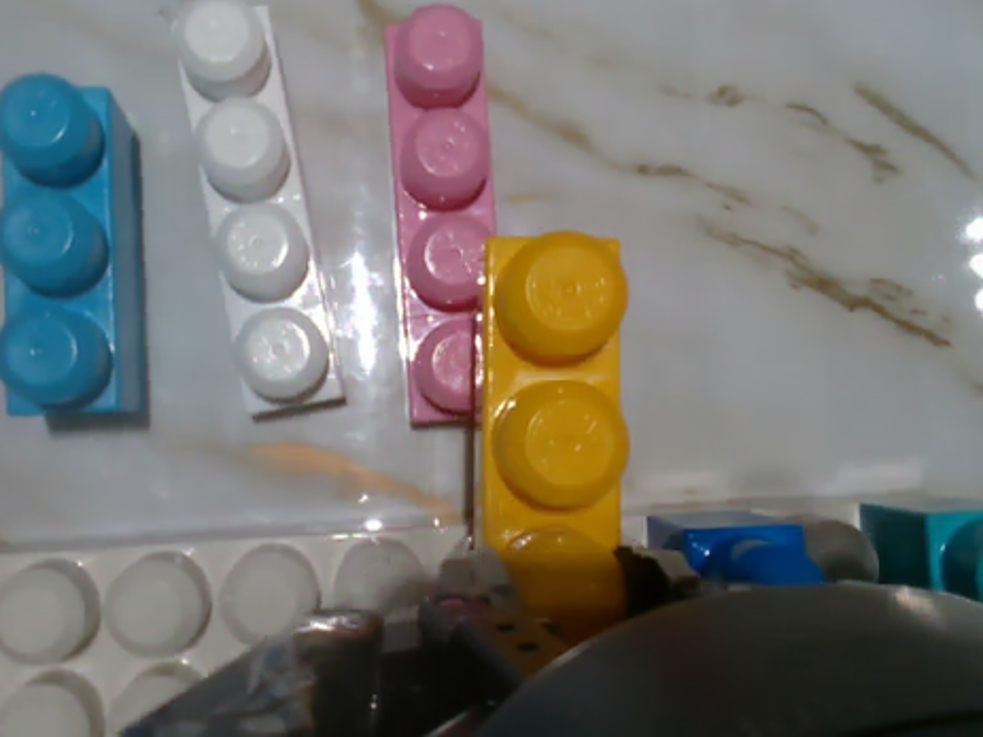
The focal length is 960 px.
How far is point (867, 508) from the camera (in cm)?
28.9
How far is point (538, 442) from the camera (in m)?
0.193
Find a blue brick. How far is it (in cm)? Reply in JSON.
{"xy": [69, 219], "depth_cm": 26.0}
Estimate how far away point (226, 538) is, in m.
0.308
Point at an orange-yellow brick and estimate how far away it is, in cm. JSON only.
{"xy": [555, 449], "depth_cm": 19.3}
